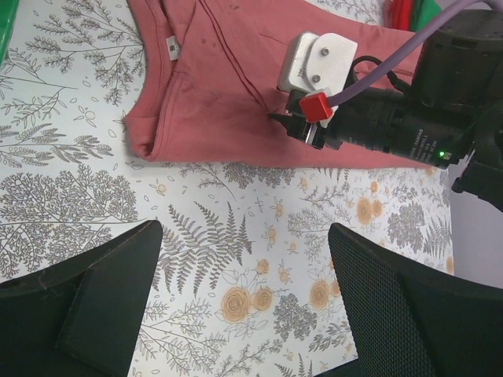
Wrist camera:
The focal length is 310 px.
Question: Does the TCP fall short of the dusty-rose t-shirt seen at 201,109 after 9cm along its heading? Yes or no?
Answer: yes

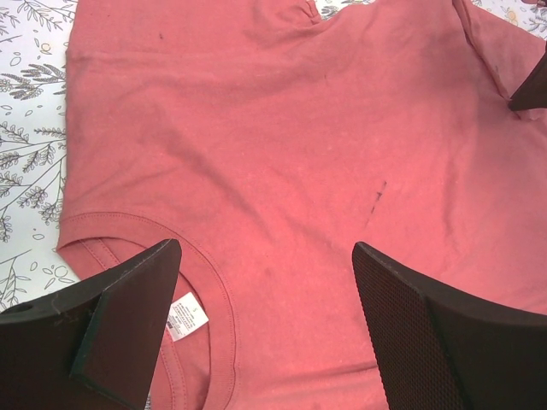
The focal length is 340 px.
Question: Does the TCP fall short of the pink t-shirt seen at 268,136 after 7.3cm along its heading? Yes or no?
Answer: yes

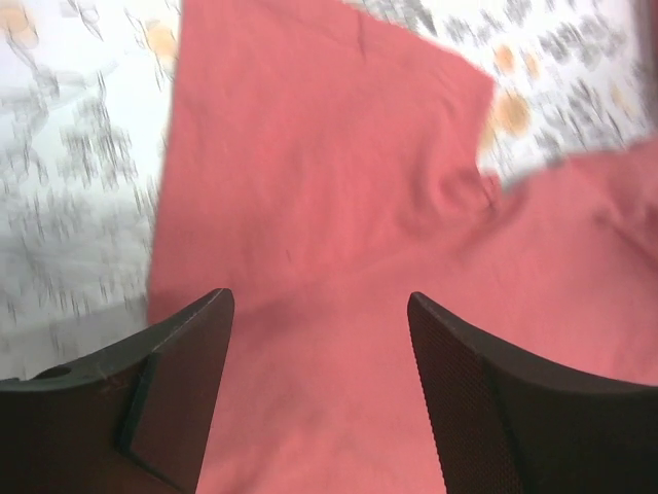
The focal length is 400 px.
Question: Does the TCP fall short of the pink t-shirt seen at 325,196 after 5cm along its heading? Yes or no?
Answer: yes

